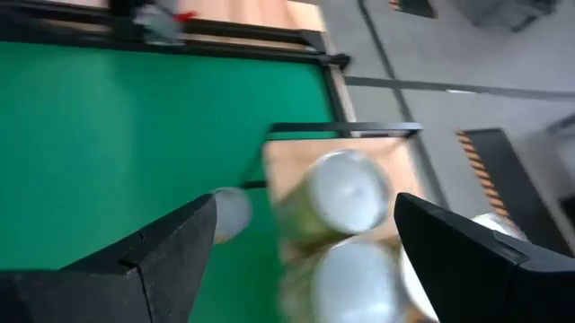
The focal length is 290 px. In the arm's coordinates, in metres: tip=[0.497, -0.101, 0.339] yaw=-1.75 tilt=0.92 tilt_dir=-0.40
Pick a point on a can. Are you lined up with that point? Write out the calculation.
Can: pixel (332, 209)
Going straight down, the gripper lands at: (222, 294)
Error right in the picture: about 0.053 m
Error up in the picture: about 0.039 m
Picture right, in the arm's axes = (cos(yaw), sin(yaw)) = (cos(-1.75), sin(-1.75)) = (-0.178, -0.984)
Picture up, in the arm's axes = (-sin(yaw), cos(yaw)) = (0.984, -0.178)
Move = error right * picture right + error up * picture up = 0.053 * (-0.178, -0.984) + 0.039 * (0.984, -0.178) = (0.029, -0.059) m
Target = tip + move = (0.497, -0.101) + (0.029, -0.059) = (0.526, -0.160) m
Length of the move = sqrt(0.029^2 + (-0.059)^2) = 0.066 m
Lined up (within 0.02 m)? 0.066 >= 0.02, so no
